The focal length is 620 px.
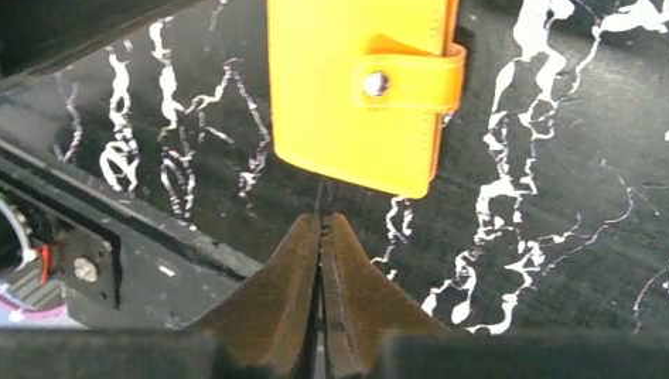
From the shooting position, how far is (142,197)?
36.7cm

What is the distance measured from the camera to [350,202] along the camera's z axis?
293 millimetres

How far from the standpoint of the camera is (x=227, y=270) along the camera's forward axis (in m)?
0.373

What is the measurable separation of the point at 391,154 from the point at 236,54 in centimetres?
9.0

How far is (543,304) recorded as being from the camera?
27.1 centimetres

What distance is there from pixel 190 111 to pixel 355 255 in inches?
8.62

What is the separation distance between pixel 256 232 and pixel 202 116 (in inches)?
2.76

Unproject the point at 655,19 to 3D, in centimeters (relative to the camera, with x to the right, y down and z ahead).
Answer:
(10.3, -5.5, 19.4)

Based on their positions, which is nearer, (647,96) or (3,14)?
(3,14)

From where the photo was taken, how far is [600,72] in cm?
21.0

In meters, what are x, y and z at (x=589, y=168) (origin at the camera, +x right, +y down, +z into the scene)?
(0.095, -0.008, 0.230)

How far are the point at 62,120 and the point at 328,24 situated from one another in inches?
8.49

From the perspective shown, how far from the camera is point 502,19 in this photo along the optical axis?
0.216 m

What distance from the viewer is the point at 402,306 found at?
8.8 centimetres

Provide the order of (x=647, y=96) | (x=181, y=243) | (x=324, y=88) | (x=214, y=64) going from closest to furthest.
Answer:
(x=647, y=96)
(x=324, y=88)
(x=214, y=64)
(x=181, y=243)

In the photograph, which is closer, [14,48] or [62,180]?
[14,48]

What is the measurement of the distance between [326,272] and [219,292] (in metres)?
0.291

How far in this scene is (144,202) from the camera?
368mm

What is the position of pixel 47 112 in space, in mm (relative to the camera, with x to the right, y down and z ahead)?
(-176, -47, 369)

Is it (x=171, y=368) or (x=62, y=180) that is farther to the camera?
(x=62, y=180)

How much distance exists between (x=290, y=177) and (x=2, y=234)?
235 mm

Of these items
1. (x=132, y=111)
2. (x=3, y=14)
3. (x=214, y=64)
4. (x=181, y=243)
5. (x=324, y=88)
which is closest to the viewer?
(x=3, y=14)

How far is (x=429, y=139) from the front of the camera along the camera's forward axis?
234 mm
